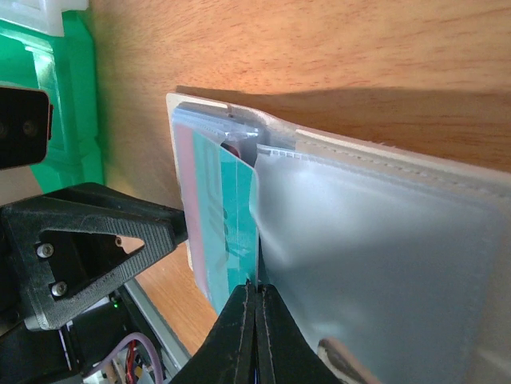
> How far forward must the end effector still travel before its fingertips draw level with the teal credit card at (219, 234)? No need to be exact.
About 0.03 metres.
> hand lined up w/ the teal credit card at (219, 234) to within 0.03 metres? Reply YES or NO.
YES
